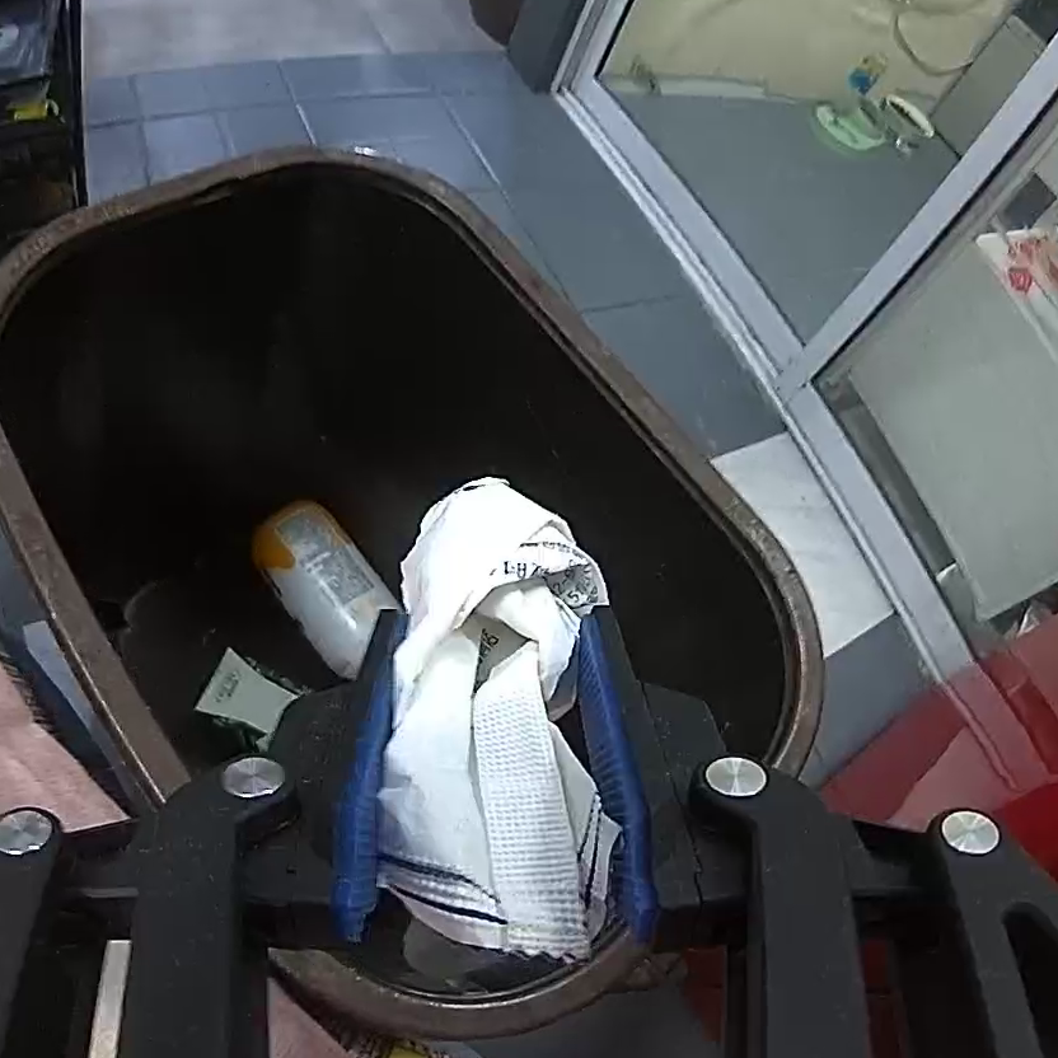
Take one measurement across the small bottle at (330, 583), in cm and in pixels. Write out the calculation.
True span ≈ 5.9 cm
Endpoints: (288, 615), (364, 558)
Span in the image = √((364 − 288)² + (615 − 558)²) = 95 px
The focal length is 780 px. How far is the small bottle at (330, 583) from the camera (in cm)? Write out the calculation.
Distance = focal length × true span / span in the image = 780 × 5.9 / 95 = 48.4 cm
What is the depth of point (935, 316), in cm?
101.1
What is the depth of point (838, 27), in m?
1.643
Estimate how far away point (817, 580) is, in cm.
107.1
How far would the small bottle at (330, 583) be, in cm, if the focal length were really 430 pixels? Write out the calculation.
Distance = focal length × true span / span in the image = 430 × 5.9 / 95 = 26.7 cm
